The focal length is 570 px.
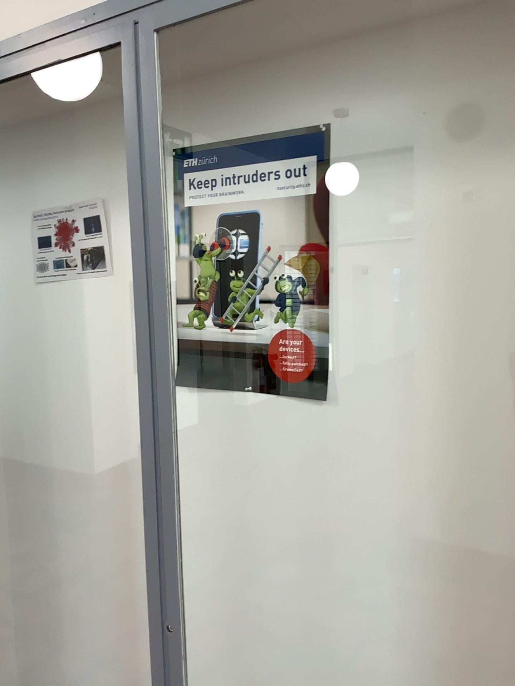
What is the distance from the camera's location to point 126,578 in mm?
1641

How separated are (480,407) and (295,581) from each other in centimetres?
61

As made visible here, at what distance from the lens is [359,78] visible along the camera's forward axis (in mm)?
1169

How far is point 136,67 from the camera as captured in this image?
963 mm

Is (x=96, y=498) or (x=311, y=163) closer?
(x=311, y=163)

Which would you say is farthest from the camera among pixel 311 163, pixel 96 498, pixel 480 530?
pixel 96 498

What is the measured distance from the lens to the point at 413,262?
115cm

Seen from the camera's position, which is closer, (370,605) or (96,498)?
(370,605)

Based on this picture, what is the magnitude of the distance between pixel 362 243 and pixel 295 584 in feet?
2.65

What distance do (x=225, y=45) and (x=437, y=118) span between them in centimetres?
46

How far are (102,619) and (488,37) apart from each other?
177cm

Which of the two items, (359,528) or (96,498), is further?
(96,498)

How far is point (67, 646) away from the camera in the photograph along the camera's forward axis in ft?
5.85

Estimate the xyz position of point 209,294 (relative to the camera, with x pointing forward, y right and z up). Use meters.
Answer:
(1.41, -0.12, 0.10)

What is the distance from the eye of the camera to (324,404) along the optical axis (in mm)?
1277

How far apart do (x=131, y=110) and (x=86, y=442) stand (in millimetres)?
1018

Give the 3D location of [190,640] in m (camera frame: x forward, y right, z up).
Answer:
(1.51, -0.17, -0.81)

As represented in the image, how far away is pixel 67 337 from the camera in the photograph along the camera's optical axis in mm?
1672

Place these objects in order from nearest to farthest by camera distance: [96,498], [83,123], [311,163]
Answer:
1. [311,163]
2. [83,123]
3. [96,498]

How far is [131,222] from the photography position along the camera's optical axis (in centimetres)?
101

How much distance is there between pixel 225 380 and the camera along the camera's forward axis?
1.40m

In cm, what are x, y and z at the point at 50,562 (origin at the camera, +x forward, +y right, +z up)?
(179, -64, -71)

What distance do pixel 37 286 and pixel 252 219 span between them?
30.5 inches
